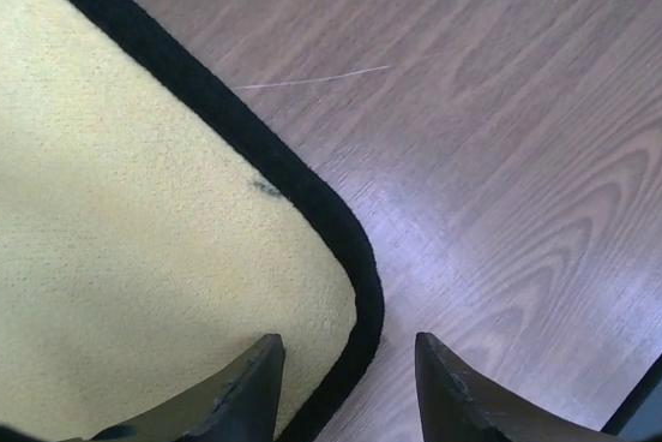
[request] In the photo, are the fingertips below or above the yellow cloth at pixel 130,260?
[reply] below
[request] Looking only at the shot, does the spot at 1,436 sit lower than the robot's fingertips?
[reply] yep
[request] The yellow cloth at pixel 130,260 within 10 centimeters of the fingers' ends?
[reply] yep
